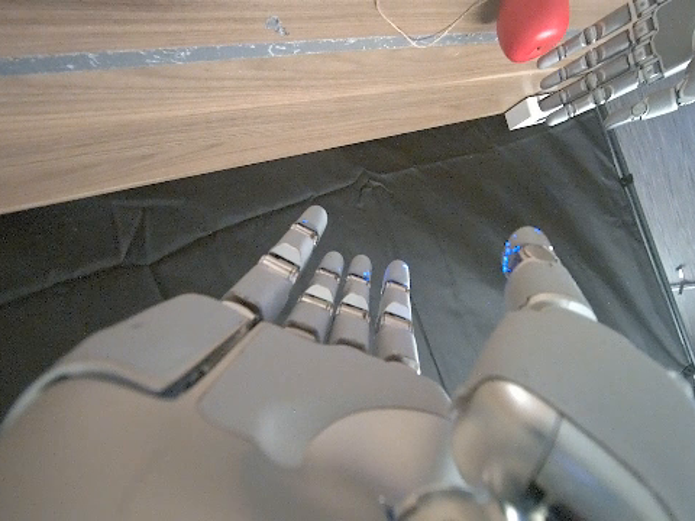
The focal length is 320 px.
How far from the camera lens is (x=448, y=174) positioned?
69.8cm

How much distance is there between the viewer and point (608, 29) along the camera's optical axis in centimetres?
35.8

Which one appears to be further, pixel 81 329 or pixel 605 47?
pixel 81 329

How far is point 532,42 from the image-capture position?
350 millimetres

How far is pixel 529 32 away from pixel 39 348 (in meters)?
0.707

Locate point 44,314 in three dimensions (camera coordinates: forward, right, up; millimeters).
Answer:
(468, -408, -69)

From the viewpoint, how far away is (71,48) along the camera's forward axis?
0.262 meters

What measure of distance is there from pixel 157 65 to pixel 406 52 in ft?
0.928

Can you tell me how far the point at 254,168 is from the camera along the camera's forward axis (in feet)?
1.881

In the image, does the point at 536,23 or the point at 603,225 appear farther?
the point at 603,225

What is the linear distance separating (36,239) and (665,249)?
255.6 cm

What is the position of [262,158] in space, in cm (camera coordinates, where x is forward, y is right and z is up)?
(56.6, -14.1, 15.9)

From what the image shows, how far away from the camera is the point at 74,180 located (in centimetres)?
43.3

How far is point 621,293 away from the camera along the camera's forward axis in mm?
813

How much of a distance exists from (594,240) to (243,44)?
913 mm

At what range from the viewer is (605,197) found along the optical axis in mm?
858

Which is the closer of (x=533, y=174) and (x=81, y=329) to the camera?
(x=81, y=329)
